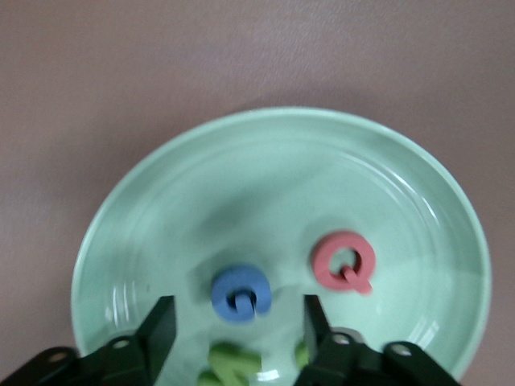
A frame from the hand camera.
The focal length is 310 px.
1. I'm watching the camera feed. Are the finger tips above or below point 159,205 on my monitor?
below
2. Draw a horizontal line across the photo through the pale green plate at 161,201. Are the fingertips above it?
no
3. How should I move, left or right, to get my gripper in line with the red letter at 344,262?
right
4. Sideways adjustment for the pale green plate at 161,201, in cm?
3.6 cm left
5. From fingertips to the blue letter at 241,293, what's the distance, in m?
0.009 m
